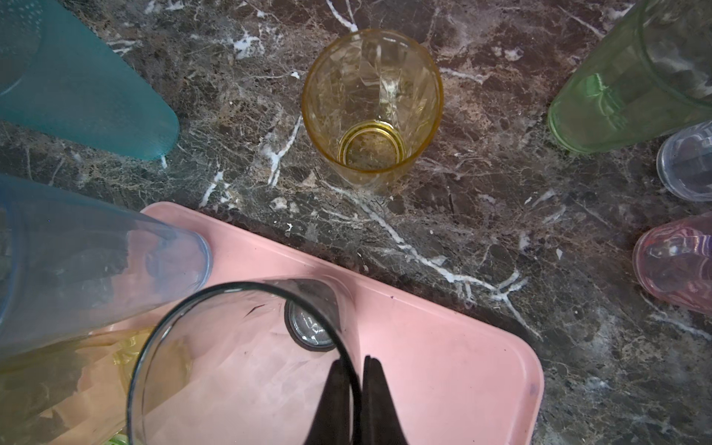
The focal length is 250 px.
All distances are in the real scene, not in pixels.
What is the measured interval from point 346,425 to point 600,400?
0.264m

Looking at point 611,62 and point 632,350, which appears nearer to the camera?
point 611,62

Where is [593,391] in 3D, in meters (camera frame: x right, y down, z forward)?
(0.199, 0.125, 0.206)

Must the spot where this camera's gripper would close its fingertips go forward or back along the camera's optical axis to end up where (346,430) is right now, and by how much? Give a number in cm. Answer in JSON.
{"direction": "back", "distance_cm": 3.2}

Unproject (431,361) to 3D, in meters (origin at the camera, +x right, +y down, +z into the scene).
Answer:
(0.067, 0.105, 0.214)

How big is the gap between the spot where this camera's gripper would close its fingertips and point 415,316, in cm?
13.7

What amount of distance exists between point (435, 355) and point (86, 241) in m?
0.242

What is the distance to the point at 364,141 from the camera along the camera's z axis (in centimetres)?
23.9

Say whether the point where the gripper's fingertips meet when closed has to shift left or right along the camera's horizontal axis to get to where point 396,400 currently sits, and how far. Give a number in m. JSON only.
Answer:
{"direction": "right", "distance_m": 0.038}

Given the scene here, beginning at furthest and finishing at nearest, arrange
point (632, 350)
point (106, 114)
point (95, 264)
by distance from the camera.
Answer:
point (632, 350) → point (106, 114) → point (95, 264)

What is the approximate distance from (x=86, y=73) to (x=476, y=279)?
0.320 meters

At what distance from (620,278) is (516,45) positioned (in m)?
0.217

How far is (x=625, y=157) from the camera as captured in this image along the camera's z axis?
8.70 inches

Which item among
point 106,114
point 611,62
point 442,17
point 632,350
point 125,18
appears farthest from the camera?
point 125,18

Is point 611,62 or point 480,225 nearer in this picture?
point 611,62

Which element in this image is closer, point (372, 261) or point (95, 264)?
point (95, 264)

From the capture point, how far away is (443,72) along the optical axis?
0.240 m

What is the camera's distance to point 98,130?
7.43 inches

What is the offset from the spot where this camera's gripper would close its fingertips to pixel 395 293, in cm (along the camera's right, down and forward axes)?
(3.8, 0.1, 12.5)

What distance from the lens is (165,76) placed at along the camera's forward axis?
26.1 cm

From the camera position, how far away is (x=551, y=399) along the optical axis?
208mm

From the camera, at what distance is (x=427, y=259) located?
0.225 meters

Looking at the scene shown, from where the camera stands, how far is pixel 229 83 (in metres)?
0.255

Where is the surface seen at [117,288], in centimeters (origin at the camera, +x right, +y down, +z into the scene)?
(-13.4, 3.1, 14.2)

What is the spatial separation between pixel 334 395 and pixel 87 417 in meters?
0.192

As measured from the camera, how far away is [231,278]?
0.766ft

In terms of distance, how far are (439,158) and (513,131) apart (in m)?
0.071
